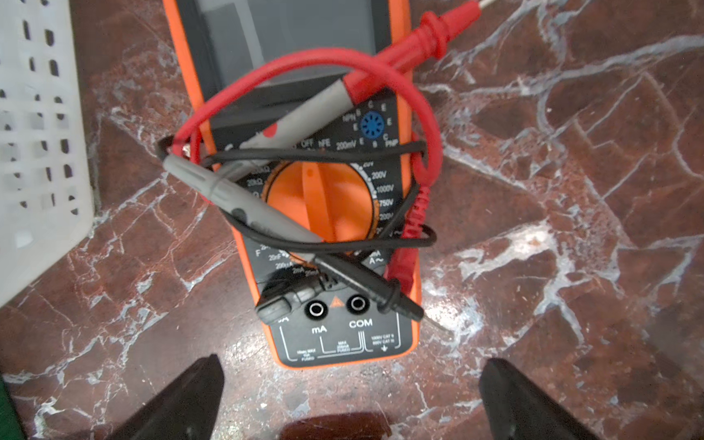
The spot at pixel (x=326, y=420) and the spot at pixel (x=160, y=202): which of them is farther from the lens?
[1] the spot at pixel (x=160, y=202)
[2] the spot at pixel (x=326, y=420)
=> [2]
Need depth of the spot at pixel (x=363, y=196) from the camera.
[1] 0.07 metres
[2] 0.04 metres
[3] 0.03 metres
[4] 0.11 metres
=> [4]
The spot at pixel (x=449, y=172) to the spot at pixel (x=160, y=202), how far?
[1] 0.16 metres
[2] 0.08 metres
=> [1]
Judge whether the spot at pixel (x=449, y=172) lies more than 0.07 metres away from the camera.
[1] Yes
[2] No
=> [1]
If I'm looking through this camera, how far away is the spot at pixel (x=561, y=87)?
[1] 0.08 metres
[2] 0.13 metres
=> [2]
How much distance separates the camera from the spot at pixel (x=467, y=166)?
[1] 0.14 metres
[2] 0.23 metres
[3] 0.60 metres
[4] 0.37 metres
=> [1]
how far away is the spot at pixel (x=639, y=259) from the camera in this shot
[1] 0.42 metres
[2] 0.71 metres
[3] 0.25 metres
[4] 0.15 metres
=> [4]
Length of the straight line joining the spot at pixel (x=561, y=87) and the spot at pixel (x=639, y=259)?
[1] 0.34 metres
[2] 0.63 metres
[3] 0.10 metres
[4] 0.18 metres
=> [3]
